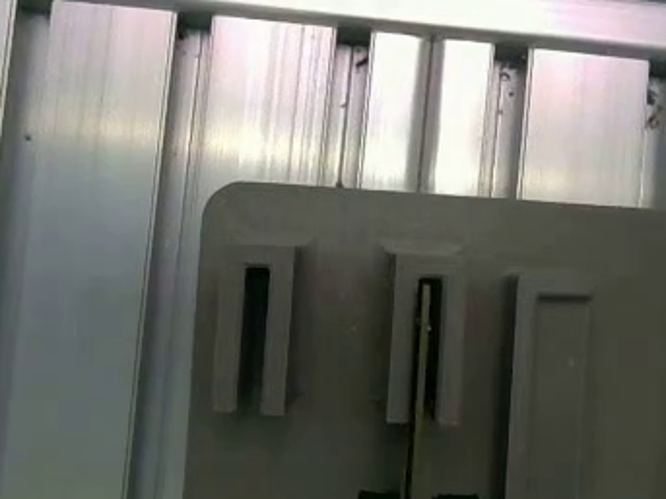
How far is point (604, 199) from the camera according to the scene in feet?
0.62

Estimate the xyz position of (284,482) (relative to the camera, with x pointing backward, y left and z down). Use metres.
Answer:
(-0.183, 0.011, 0.055)

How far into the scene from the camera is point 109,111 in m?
0.19

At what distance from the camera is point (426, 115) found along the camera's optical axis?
193 mm

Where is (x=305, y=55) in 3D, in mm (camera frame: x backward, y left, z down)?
(-191, 7, -48)

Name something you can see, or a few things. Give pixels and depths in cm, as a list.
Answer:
- slotted fixture block [447, 332]: 16.2 cm
- grey fixture plate [622, 235]: 18.2 cm

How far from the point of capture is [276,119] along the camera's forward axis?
0.627 feet

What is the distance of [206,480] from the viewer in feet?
0.60

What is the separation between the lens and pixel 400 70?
19.1 centimetres

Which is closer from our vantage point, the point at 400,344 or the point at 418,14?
the point at 400,344

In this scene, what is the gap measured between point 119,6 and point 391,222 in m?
0.09

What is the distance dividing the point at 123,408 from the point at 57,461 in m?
0.02

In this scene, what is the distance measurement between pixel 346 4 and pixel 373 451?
0.358ft

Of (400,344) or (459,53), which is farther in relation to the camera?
(459,53)

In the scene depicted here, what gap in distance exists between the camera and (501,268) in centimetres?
18.1

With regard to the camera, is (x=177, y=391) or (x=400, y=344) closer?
(x=400, y=344)

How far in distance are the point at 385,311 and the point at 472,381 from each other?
0.086 ft

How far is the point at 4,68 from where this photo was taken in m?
0.19
